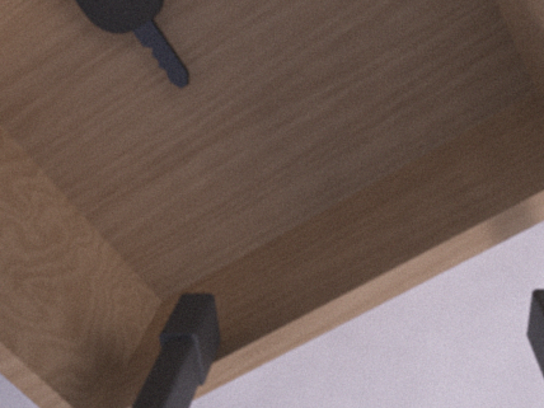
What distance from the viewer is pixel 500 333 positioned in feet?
0.62

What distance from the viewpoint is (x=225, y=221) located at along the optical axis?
0.18 m

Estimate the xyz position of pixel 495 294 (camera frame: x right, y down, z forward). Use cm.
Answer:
(7.8, 3.2, 18.2)

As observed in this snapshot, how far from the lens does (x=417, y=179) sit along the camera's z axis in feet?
0.49

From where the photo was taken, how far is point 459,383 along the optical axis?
20.0 centimetres

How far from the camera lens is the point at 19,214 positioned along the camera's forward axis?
164mm

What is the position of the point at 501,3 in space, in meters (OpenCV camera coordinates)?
(0.060, -0.053, 0.133)

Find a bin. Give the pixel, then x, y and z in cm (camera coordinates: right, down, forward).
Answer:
(243, 183), at (-0.8, -0.6, 17.3)

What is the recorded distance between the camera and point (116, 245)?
0.620 feet

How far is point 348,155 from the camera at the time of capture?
0.17 m

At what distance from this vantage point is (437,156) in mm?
153
